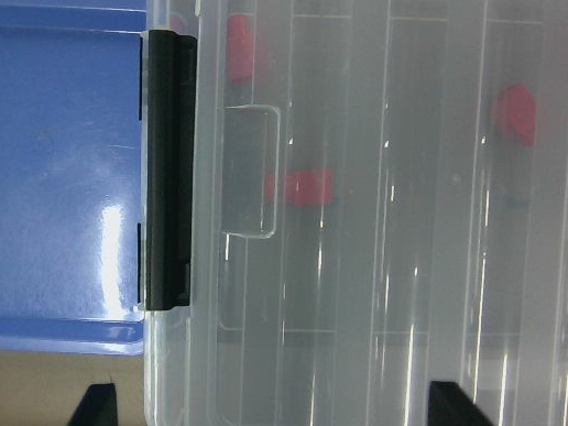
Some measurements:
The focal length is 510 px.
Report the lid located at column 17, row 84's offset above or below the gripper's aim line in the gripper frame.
Move 138 mm up.

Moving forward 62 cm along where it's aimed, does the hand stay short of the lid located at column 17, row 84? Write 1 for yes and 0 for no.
0

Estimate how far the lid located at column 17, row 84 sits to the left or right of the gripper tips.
For the lid located at column 17, row 84: 224 mm left.

